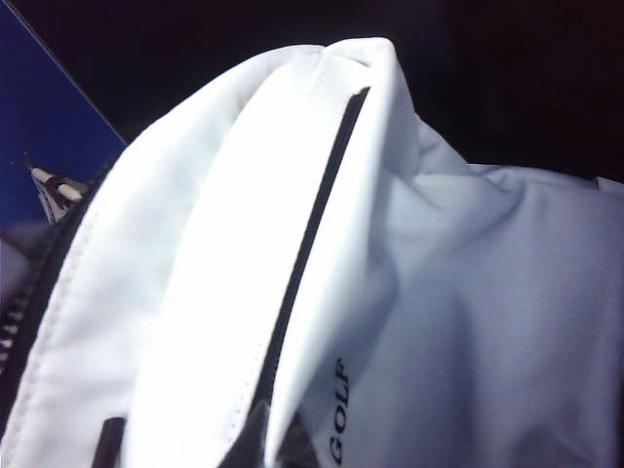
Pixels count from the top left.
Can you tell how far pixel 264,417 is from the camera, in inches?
Approximately 3.4 inches
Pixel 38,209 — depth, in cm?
Approximately 62.2 centimetres
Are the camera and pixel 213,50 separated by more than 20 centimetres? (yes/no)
Yes
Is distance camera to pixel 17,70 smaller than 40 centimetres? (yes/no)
No
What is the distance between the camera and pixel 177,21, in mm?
Approximately 308 millimetres
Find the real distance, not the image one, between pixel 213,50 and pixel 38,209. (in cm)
Approximately 44.9 centimetres
